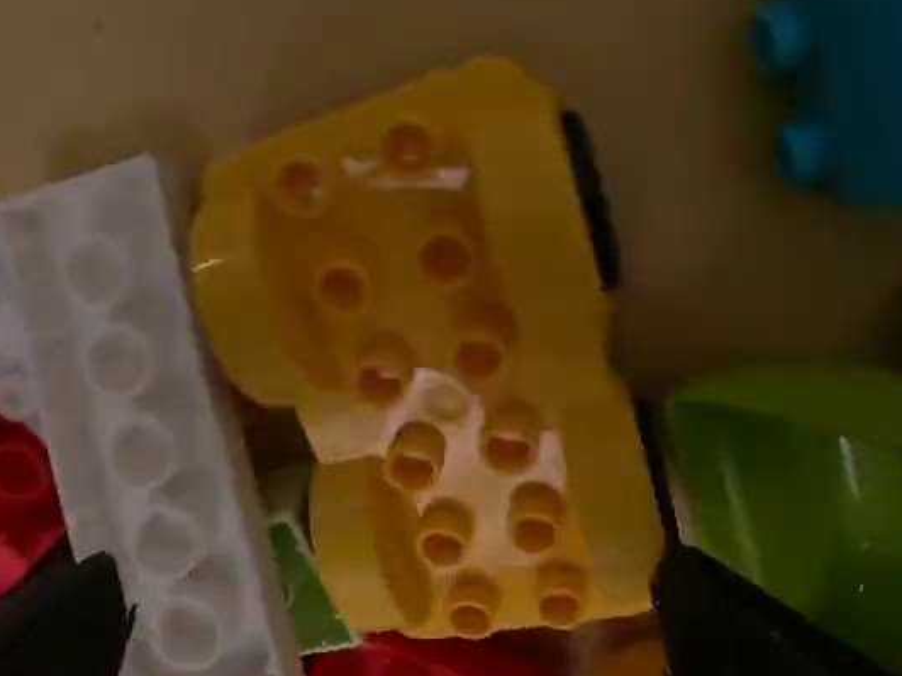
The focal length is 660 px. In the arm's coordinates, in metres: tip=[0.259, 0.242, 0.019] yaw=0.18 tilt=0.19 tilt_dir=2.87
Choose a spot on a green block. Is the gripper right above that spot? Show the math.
Green block: pixel (304, 585)
Where the gripper would land: (411, 515)
Error right in the picture ≈ -0.019 m
Error up in the picture ≈ -0.016 m
Picture right, in the arm's axes = (cos(yaw), sin(yaw)) = (cos(0.18), sin(0.18)) = (0.984, 0.179)
Picture up, in the arm's axes = (-sin(yaw), cos(yaw)) = (-0.179, 0.984)
Move = error right · picture right + error up · picture up = -0.019 · (0.984, 0.179) + (-0.016) · (-0.179, 0.984) = (-0.016, -0.019) m
Goal = tip + move = (0.259, 0.242) + (-0.016, -0.019) = (0.243, 0.223) m
Distance to move = √((-0.016)² + (-0.019)²) = 0.025 m
Lined up (within 0.02 m)? 0.025 ≥ 0.02, so no
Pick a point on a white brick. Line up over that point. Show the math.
White brick: pixel (143, 451)
Where the gripper would land: (411, 515)
Error right in the picture ≈ -0.049 m
Error up in the picture ≈ 0.007 m
Picture right, in the arm's axes = (cos(yaw), sin(yaw)) = (cos(0.18), sin(0.18)) = (0.984, 0.179)
Picture up, in the arm's axes = (-sin(yaw), cos(yaw)) = (-0.179, 0.984)
Move = error right · picture right + error up · picture up = -0.049 · (0.984, 0.179) + 0.007 · (-0.179, 0.984) = (-0.049, -0.002) m
Goal = tip + move = (0.259, 0.242) + (-0.049, -0.002) = (0.210, 0.240) m
Distance to move = √((-0.049)² + (-0.002)²) = 0.049 m
Lined up before moving (within 0.02 m)? 0.049 ≥ 0.02, so no
